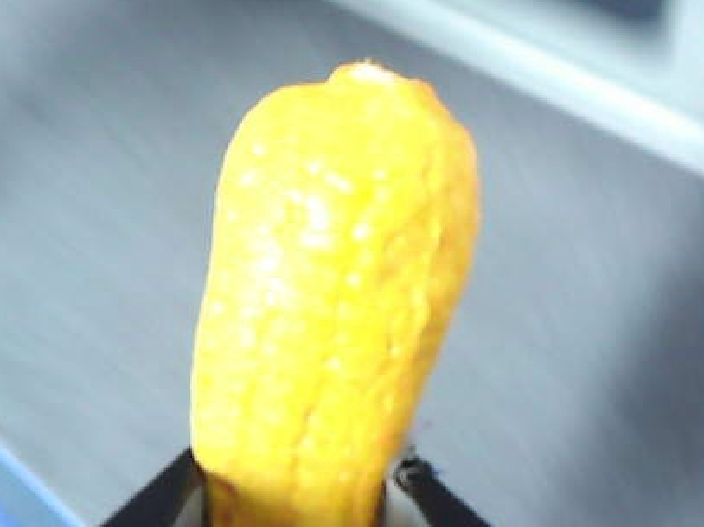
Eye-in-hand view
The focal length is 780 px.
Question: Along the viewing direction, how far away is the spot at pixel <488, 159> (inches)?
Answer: 13.7 inches from the camera.

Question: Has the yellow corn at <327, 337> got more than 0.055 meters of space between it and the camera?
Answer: Yes.

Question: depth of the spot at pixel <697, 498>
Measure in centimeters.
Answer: The camera is 29.0 centimeters from the spot at pixel <697, 498>.

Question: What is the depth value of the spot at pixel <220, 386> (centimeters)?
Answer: Depth: 10.8 centimeters.

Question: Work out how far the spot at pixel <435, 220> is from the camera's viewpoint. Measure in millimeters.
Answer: Around 101 millimeters.

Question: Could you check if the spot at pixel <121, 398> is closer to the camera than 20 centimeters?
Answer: No.

